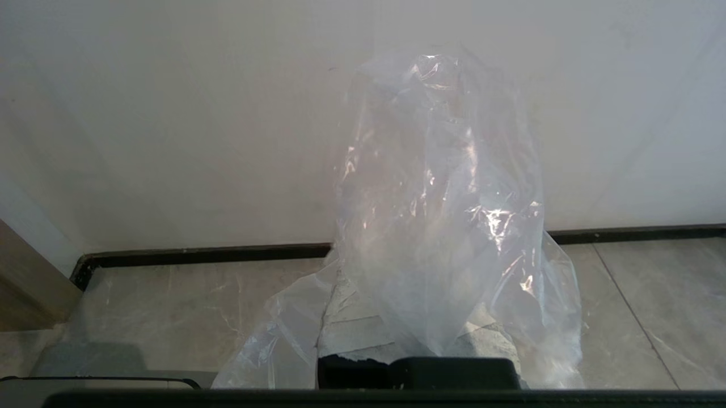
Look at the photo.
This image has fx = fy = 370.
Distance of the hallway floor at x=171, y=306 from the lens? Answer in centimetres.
Its depth is about 79.9 centimetres.

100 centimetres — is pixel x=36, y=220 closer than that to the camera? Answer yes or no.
yes

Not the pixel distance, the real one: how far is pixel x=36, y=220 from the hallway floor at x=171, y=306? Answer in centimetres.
I get 30.4 centimetres.

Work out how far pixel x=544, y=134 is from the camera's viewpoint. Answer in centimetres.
67.6 centimetres from the camera.

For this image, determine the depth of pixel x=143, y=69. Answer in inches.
About 21.2 inches.

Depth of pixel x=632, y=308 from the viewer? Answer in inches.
That's 32.1 inches.

